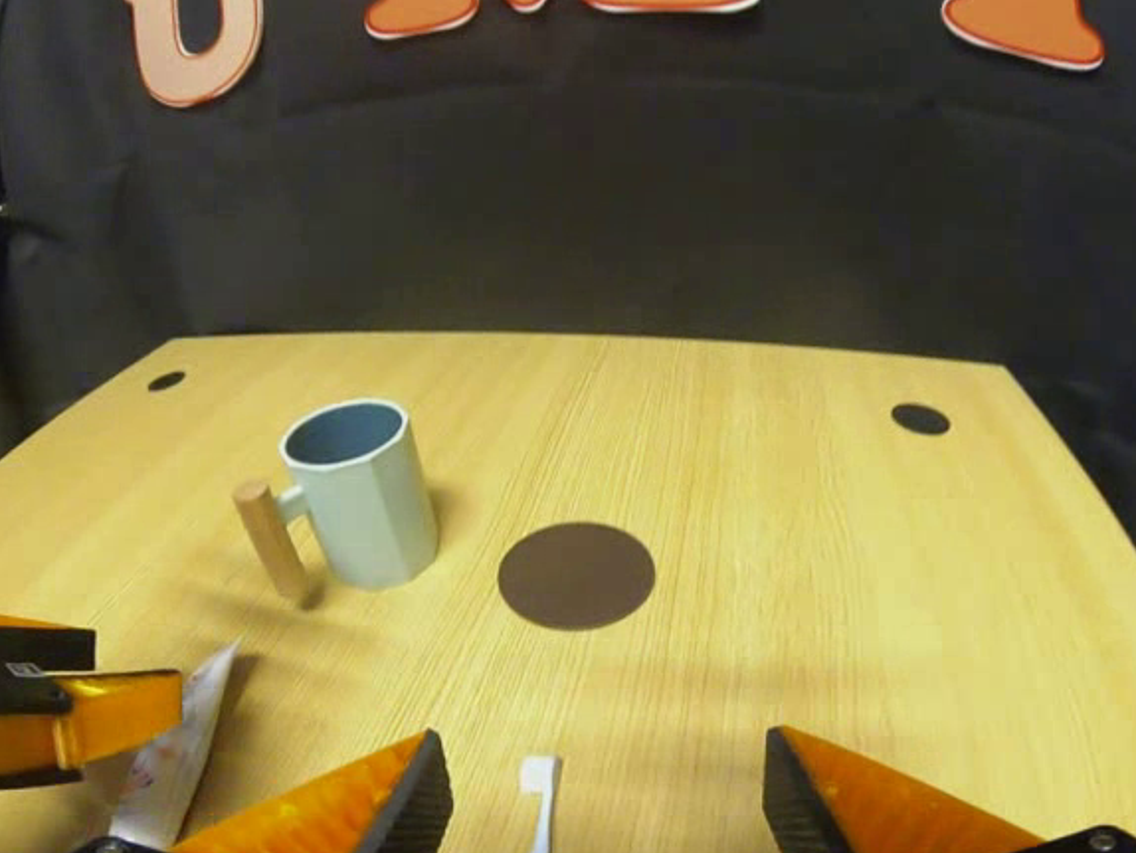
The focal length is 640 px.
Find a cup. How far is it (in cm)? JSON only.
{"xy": [333, 473], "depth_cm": 28.5}
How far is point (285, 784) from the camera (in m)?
0.22
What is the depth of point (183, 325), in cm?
67.1
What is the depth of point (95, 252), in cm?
54.0
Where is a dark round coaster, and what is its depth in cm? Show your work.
Location: (580, 567)
Endpoints: (499, 575), (654, 575)
Size in pixels = 654 − 499 = 155 px
Real size ≈ 8.3 cm
Depth = focal length × real size ÷ size in pixels = 640 × 8.3 ÷ 155 = 34.3 cm
